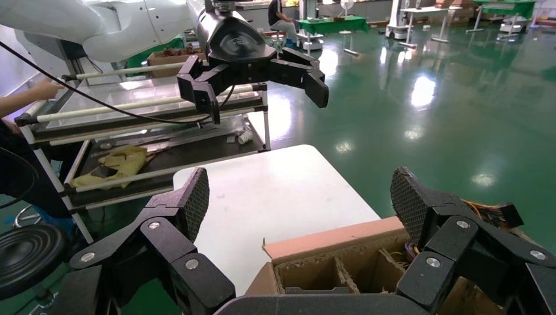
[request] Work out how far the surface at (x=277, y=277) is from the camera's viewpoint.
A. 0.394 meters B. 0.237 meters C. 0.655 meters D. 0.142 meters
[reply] A
